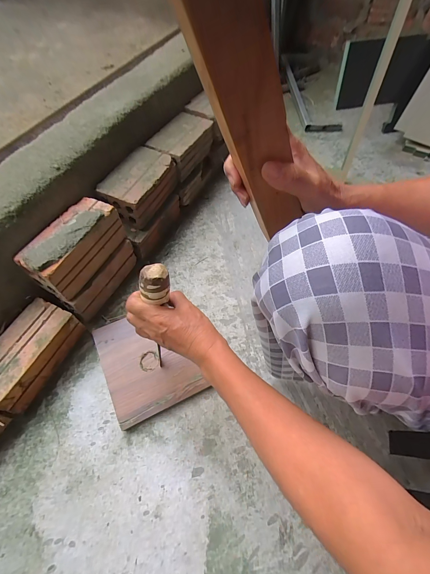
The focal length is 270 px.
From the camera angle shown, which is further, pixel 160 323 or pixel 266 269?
pixel 160 323

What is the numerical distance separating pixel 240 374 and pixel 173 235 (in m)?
0.463

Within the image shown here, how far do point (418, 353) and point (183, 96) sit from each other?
29.75 inches

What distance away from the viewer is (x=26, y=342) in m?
0.433

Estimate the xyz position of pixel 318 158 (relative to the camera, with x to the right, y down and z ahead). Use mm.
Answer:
(333, -416, 871)

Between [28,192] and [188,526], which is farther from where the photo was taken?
[28,192]

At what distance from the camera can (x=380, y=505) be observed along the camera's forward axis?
0.166m

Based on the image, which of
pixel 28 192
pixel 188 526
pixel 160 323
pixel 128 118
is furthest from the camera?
pixel 128 118

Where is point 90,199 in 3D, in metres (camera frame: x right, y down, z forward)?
(-0.227, -0.160, 0.493)

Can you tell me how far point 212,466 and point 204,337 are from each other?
0.254 m

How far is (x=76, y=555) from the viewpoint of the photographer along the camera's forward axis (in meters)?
0.369

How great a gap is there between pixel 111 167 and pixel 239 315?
0.406 m

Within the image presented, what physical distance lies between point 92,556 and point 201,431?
0.689 feet

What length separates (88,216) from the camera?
46.2cm

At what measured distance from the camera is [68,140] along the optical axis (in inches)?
19.26

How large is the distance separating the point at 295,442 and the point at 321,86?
136.7 centimetres

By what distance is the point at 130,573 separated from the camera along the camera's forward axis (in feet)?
1.181

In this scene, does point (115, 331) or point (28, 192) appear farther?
point (115, 331)

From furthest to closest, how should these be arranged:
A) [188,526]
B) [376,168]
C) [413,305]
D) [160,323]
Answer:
[376,168]
[188,526]
[160,323]
[413,305]

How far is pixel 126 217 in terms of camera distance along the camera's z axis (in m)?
0.559

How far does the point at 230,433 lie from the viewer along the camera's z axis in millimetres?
447

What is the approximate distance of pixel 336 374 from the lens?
194 millimetres

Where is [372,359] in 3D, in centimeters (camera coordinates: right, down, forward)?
(10.4, 4.8, 17.8)
